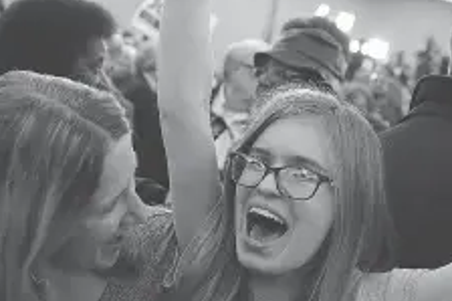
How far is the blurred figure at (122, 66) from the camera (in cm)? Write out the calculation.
Edge pixels: (122, 31), (118, 91)
Actual span ≈ 34.6 cm
Span in the image = √((122 - 118)² + (91 - 31)²) = 60 px
Focal length ≈ 790 px
Distance from the camera = focal length · actual span / span in the image = 790 · 34.6 / 60 = 455.6 cm
